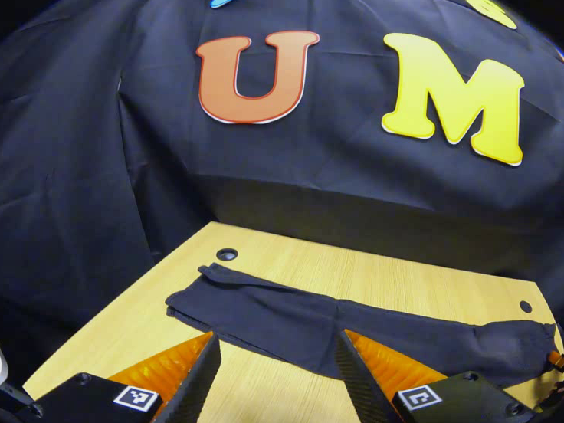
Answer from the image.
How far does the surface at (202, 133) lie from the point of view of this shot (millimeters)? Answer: 561 mm.
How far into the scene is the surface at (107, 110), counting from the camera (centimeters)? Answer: 56 cm.
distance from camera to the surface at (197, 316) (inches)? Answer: 15 in.
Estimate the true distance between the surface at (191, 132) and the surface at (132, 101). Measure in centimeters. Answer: 25 cm.
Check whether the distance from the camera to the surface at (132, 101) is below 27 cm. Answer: No.
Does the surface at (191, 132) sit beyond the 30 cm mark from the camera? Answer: Yes.
